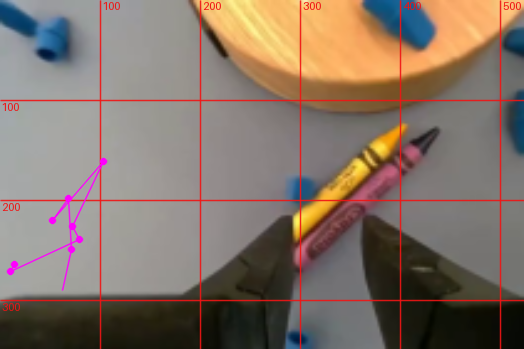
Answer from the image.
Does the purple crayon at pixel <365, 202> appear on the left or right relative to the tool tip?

Right for the purple crayon at pixel <365, 202>.

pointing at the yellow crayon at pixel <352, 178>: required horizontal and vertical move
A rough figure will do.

Adjust 11 mm right and 9 mm up.

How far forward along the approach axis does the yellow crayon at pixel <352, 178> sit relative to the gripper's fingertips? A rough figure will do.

The yellow crayon at pixel <352, 178>: 26 mm.

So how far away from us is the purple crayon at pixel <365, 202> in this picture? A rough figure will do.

Roughly 130 mm from the viewpoint.

